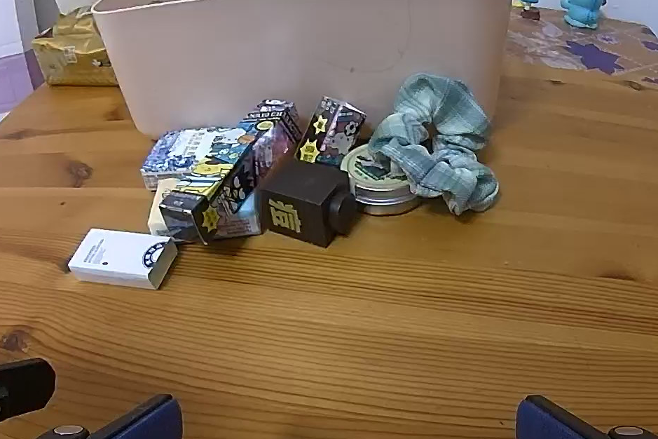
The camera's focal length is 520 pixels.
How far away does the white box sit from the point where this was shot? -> 27.2 cm
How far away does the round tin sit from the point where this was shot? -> 29.0 cm
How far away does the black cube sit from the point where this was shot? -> 27.4 cm
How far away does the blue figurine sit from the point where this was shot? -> 49.7 cm
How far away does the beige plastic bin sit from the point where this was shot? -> 28.4 cm
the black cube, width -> 5.7 cm
